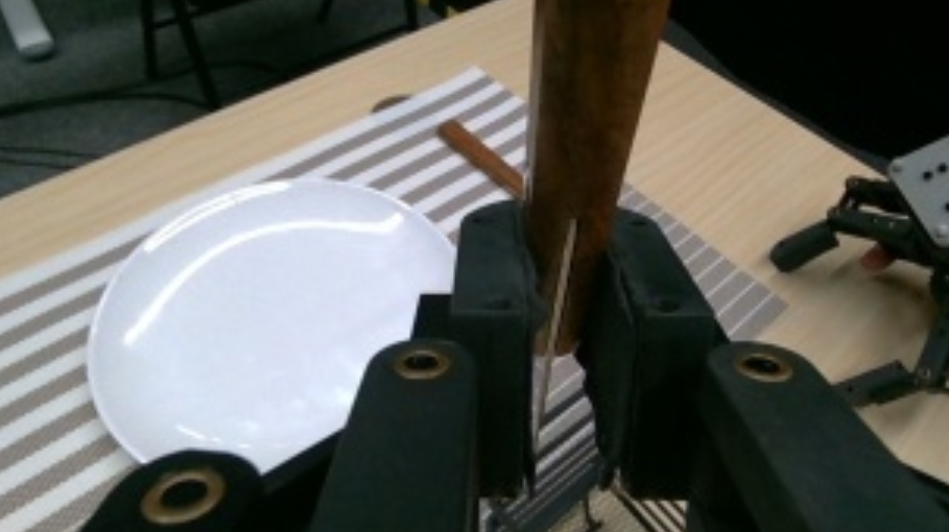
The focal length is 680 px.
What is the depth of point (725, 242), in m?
0.448
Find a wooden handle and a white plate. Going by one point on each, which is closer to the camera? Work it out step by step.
Wooden handle: at (584, 120), depth ≈ 7.1 cm
White plate: at (261, 298), depth ≈ 38.3 cm
Depths: 7.1 < 38.3
Answer: wooden handle
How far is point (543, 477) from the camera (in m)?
0.333
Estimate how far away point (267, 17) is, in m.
1.635
